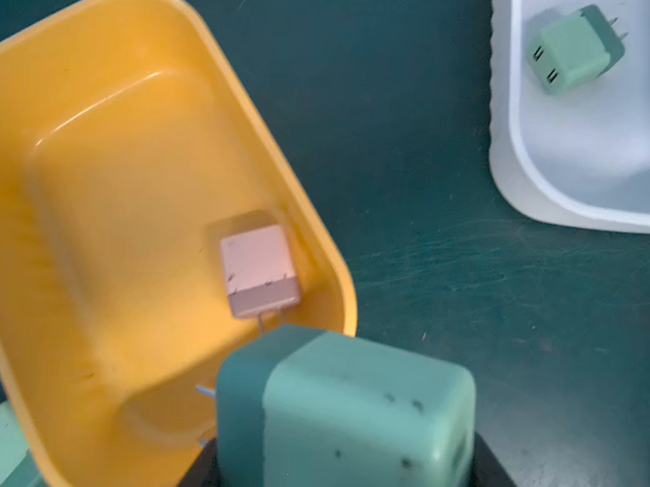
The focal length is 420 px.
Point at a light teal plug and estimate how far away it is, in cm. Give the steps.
Location: (577, 48)
Opposite edges: (559, 20), (591, 80)
Size in pixels = √((591 - 559)² + (80 - 20)²) = 68 px
Real size ≈ 4.3 cm
Depth = focal length × real size / size in pixels = 420 × 4.3 / 68 = 26.6 cm
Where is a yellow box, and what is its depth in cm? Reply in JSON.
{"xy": [101, 157], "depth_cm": 28.0}
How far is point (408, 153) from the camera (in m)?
0.285
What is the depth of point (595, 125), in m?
0.291
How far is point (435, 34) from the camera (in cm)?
30.4
